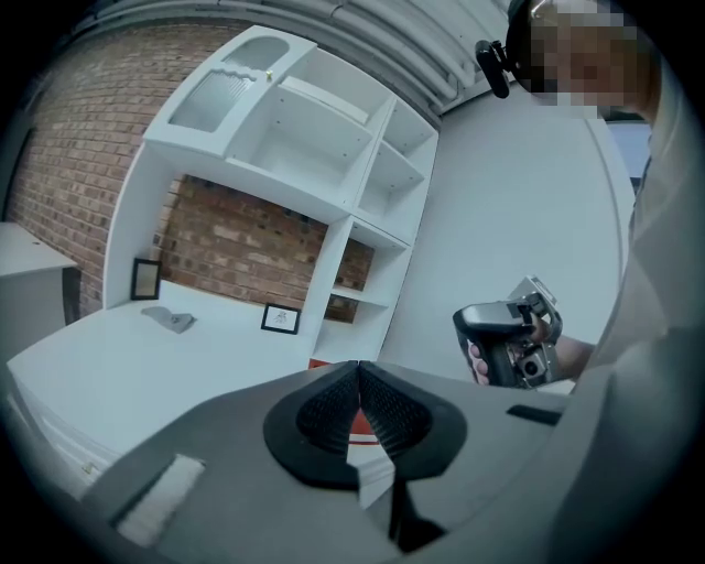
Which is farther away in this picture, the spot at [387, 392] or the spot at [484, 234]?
The spot at [484, 234].

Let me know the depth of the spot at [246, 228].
629 mm.

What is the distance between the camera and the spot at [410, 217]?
680 mm.

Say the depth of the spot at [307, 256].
773 mm.

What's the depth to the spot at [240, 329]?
544 mm.

